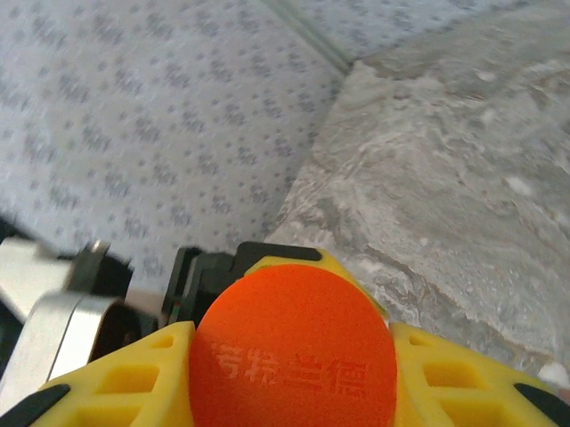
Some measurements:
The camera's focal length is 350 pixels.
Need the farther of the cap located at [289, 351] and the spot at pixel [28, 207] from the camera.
spot at pixel [28, 207]
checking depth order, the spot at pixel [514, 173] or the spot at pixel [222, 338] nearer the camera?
spot at pixel [222, 338]
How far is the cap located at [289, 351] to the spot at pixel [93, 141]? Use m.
0.649
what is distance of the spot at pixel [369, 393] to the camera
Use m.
0.070
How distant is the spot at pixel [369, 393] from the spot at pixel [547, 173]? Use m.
0.368
